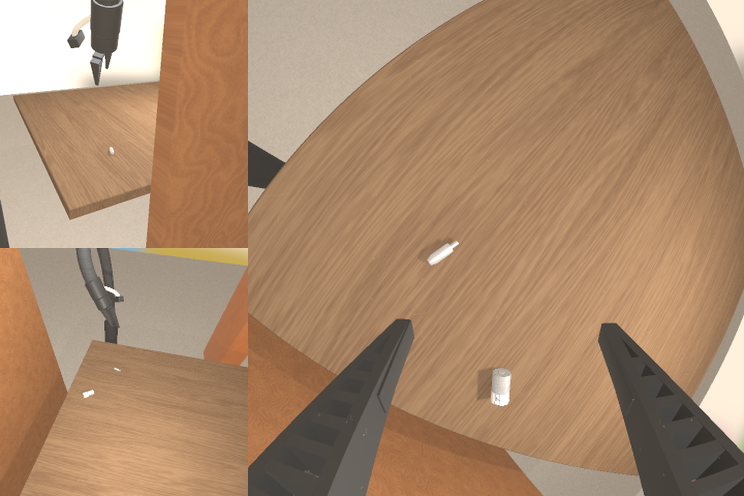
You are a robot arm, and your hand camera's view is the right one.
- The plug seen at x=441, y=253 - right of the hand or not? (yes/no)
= no
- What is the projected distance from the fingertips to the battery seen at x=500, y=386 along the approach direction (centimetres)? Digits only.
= 19.3
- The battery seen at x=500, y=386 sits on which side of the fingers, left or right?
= left
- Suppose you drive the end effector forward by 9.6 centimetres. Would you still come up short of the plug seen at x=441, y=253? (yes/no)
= yes
